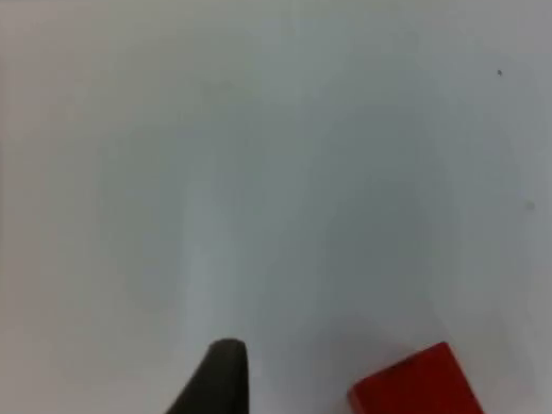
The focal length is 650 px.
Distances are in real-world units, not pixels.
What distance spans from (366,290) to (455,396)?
0.292 ft

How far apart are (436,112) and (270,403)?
20.5 centimetres

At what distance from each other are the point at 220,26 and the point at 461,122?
0.569 feet

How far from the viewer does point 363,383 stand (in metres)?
0.297

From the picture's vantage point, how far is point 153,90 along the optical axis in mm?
427

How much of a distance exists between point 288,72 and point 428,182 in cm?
11.7

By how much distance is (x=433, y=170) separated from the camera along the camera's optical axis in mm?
394

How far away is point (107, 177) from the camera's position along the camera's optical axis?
0.403 meters

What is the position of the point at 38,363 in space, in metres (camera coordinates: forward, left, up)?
(0.359, 0.130, -0.086)

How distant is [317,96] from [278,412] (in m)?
0.197

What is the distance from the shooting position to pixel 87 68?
1.431 ft

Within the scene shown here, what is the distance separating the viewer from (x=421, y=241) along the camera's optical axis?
37.7 cm

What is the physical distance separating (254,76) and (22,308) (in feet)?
0.661

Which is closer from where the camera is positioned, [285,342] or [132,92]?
[285,342]

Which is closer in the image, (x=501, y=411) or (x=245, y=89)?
(x=501, y=411)

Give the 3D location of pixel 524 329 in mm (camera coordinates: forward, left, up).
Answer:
(355, -135, -67)

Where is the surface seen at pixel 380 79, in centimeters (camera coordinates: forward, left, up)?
(42.1, -6.8, 8.3)

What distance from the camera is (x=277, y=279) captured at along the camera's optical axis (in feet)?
1.219

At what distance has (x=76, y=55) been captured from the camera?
0.441 metres

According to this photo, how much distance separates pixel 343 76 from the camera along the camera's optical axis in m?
0.424
